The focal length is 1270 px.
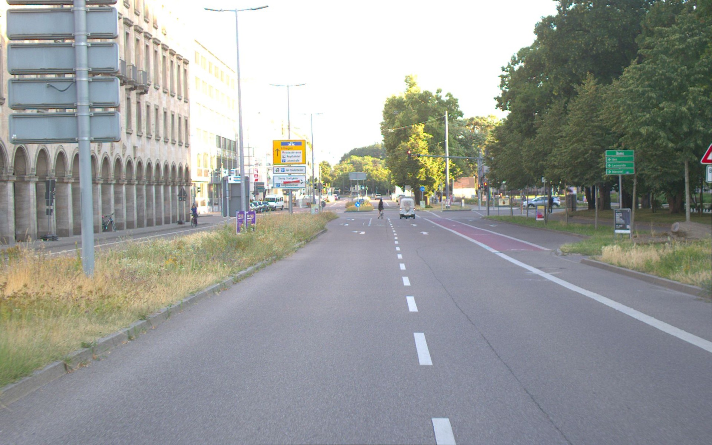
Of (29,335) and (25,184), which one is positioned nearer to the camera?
(29,335)

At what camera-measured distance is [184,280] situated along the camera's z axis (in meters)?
20.9

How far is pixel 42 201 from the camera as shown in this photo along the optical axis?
60480 millimetres

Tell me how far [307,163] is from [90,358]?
64669mm

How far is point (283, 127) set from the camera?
2996 inches

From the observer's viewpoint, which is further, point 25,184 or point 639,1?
point 639,1

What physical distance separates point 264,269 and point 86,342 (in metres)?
15.2

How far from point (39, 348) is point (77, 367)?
385 millimetres

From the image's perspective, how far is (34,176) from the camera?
60.4 meters

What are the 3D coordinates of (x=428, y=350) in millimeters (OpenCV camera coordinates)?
(789, 1397, 13486)

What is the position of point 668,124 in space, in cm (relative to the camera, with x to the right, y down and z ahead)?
(1042, -307, 4202)

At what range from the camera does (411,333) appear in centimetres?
1525

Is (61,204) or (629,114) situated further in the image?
(61,204)

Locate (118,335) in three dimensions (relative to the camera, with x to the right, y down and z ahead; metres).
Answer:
(-2.48, 1.23, 13.37)

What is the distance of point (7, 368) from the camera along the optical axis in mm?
9704

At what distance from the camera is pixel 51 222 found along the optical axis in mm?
64256

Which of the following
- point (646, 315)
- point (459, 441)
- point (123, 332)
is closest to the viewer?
point (459, 441)

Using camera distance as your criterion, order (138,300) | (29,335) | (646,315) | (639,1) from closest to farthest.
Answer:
(29,335)
(138,300)
(646,315)
(639,1)

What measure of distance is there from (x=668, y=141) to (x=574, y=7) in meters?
33.3

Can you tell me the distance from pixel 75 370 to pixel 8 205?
47669 millimetres

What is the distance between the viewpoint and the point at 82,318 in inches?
592

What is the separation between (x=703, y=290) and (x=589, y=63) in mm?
52213

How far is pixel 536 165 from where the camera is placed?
78.7 meters
